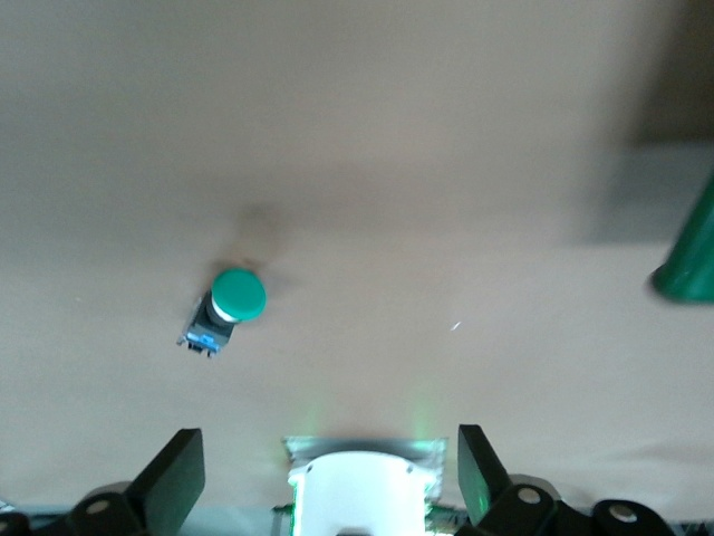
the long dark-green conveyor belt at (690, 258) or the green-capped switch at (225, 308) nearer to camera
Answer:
the long dark-green conveyor belt
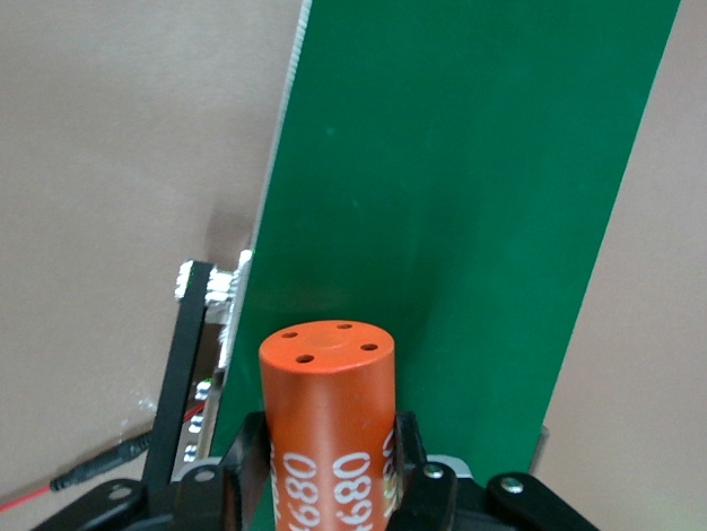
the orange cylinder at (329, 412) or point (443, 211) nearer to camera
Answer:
the orange cylinder at (329, 412)
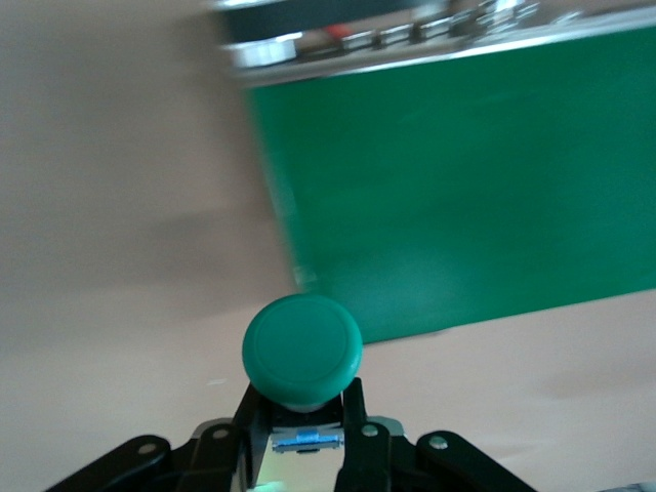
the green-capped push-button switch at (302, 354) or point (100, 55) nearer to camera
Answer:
the green-capped push-button switch at (302, 354)
